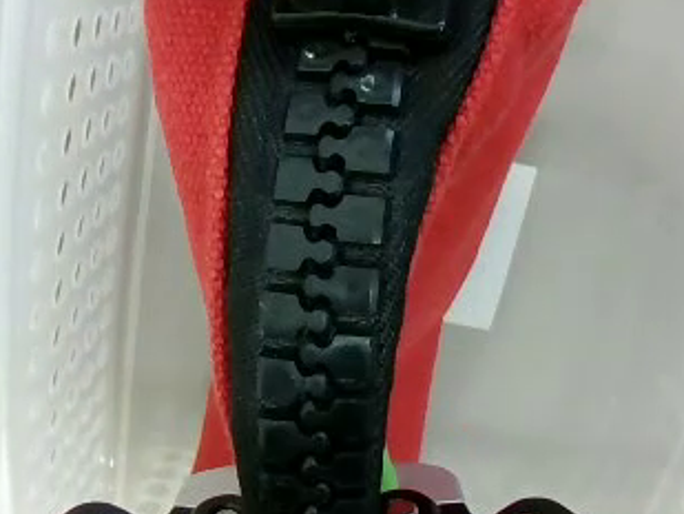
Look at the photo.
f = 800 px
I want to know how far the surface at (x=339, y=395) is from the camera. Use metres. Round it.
0.10 m

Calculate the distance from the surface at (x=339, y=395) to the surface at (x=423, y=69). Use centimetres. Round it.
4 cm

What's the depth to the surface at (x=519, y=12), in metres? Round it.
0.10 m

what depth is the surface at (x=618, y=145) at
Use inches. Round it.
8 in

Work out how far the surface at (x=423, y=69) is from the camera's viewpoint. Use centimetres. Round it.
9 cm

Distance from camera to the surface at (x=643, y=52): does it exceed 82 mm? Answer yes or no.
yes

